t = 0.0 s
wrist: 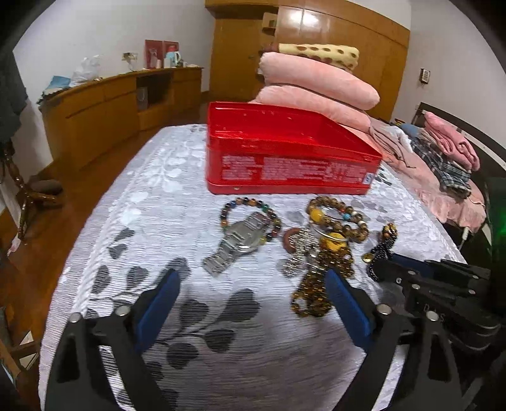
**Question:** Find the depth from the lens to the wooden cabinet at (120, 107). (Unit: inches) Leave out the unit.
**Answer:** 44.5

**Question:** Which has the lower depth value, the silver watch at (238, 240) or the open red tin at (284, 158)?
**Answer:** silver watch

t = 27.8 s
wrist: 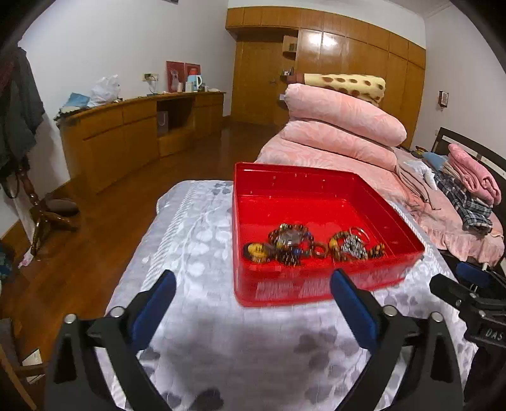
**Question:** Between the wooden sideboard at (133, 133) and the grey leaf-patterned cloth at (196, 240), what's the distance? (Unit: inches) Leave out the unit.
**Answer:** 57.7

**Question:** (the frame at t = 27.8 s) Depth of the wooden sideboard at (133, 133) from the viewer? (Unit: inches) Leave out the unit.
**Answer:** 48.0

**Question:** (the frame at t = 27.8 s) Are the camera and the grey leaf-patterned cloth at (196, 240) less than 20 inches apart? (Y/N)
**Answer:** Y

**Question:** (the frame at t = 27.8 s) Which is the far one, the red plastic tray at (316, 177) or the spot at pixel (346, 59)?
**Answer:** spot at pixel (346, 59)

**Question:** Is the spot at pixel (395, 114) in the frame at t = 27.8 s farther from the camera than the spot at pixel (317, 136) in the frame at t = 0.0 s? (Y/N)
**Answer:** Y

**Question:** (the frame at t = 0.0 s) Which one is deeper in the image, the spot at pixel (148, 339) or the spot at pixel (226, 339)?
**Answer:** spot at pixel (226, 339)

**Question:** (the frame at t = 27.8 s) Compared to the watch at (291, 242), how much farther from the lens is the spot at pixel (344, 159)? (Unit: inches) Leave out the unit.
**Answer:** 22.8

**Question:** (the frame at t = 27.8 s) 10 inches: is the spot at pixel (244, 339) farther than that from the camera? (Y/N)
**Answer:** N

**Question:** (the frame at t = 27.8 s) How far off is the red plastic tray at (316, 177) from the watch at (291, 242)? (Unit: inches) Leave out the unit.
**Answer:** 6.7

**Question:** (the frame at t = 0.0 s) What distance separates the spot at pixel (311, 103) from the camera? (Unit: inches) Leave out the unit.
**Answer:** 32.4

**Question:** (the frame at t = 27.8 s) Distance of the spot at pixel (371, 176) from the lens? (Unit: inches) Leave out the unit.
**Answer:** 28.8

